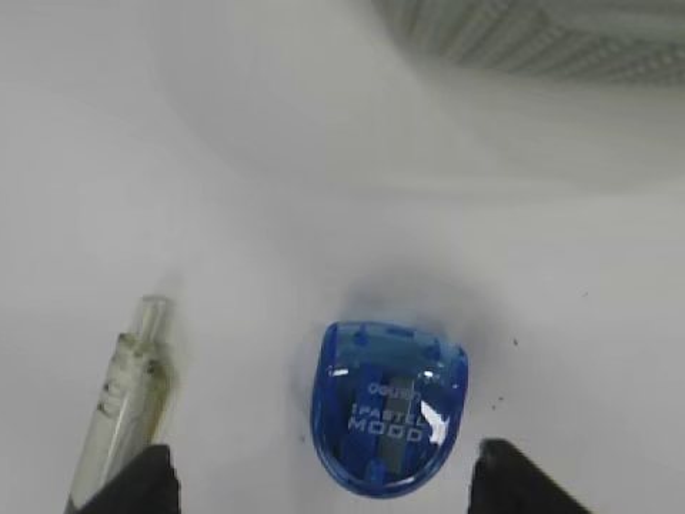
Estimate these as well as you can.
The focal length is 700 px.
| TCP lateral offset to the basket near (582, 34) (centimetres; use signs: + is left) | -4 |
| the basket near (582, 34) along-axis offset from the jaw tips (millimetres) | 15 |
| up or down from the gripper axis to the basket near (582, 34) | up |
